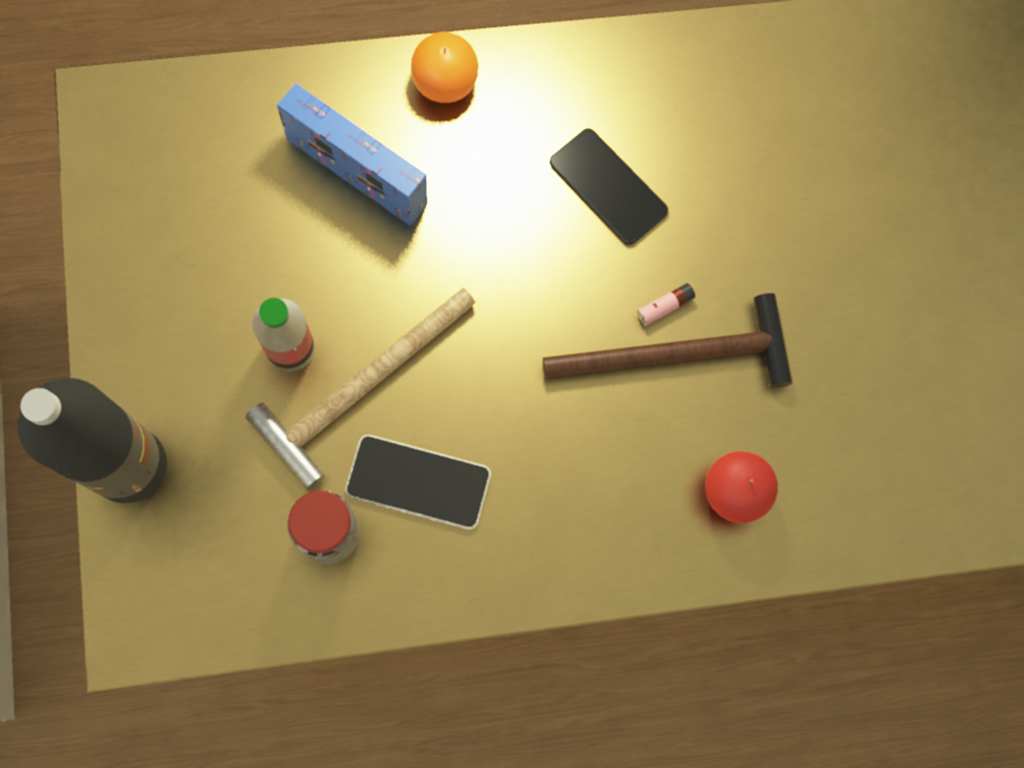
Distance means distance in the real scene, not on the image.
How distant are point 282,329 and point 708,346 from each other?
0.492 metres

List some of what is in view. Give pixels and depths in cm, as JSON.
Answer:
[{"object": "phone", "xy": [608, 186], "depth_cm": 146.8}, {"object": "hammer", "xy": [349, 393], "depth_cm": 137.2}]

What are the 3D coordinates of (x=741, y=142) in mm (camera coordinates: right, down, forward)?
(287, -301, 1501)

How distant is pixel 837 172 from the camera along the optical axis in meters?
1.498

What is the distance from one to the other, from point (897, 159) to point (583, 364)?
48.9 cm

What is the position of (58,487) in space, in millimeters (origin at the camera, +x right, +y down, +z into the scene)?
(-744, 170, 1973)

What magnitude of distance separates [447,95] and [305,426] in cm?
43.2

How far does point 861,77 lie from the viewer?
153.1cm

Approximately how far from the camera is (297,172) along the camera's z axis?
1.458 m

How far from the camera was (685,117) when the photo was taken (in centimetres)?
150.4

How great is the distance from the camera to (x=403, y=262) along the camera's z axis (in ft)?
4.721

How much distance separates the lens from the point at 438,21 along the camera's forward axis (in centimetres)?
221.1

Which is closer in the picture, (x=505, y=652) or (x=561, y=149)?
(x=561, y=149)

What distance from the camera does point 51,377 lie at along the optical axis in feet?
6.611

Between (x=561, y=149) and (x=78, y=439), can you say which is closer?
(x=78, y=439)

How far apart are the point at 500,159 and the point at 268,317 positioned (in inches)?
15.10

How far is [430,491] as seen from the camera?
1367 mm

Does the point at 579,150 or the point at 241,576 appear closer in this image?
the point at 241,576
